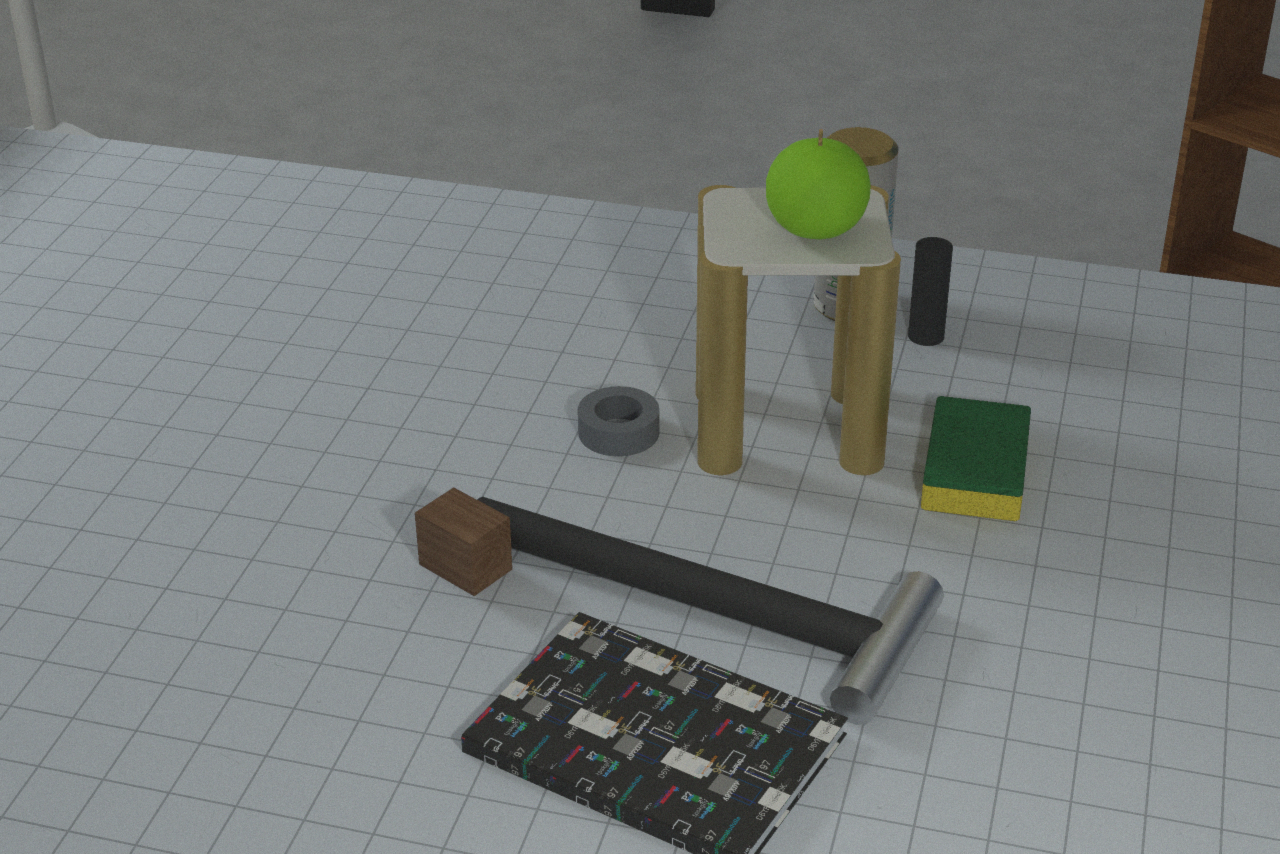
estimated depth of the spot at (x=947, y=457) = 1.27 m
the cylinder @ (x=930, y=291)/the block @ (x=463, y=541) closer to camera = the block
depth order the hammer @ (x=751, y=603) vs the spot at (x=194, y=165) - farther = the spot at (x=194, y=165)
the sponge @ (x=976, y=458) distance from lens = 1.26 m
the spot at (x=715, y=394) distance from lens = 1.26 m
